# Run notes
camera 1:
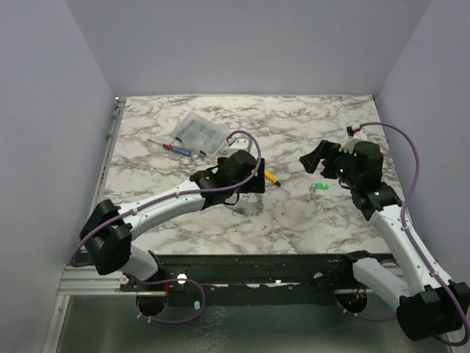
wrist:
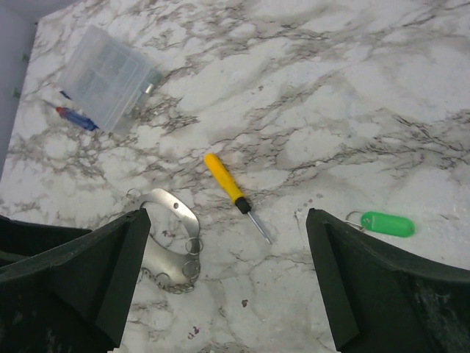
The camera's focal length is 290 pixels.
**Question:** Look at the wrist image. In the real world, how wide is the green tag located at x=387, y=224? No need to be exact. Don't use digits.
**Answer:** Two centimetres

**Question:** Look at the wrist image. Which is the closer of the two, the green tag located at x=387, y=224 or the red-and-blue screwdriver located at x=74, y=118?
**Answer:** The green tag

